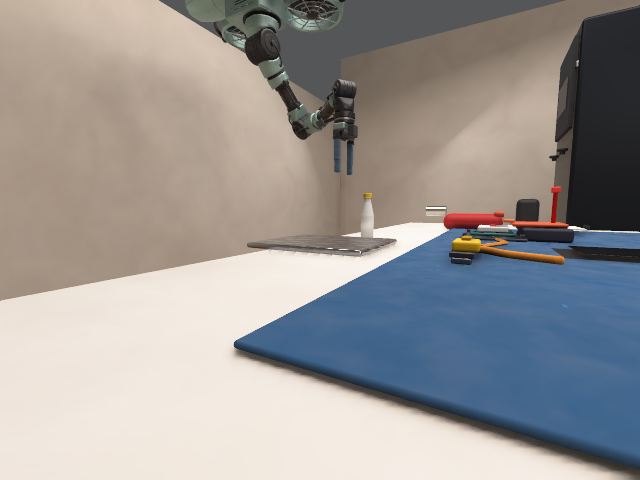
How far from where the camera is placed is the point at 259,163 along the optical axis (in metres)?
2.089

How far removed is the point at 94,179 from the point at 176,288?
116.5 centimetres

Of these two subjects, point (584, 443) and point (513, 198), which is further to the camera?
point (513, 198)

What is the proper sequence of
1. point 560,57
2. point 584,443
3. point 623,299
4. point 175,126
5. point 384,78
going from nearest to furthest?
point 584,443, point 623,299, point 175,126, point 560,57, point 384,78

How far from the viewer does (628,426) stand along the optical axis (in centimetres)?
12.8

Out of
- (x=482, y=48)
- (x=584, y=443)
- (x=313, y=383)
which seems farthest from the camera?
(x=482, y=48)

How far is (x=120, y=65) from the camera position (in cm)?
129.9

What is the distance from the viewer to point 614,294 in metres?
0.321

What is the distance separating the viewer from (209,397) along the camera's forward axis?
0.530 feet

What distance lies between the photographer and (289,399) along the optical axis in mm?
160

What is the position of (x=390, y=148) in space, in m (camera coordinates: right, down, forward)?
(0.659, -0.856, 2.890)

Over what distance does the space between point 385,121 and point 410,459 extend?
3.069 meters

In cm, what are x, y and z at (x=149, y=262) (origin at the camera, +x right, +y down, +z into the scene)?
(-80.2, 10.6, 145.3)

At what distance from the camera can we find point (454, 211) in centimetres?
267.1

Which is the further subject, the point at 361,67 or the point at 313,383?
the point at 361,67

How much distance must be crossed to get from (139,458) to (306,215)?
8.332 ft

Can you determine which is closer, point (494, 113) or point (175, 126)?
point (175, 126)

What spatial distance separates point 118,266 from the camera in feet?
4.374

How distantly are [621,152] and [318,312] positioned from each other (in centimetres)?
157.2

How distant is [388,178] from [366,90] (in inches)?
34.24

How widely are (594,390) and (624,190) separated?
1.533 meters

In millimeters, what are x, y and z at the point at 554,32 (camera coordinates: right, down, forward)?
(1695, -1499, 2233)

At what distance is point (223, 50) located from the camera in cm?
177.1
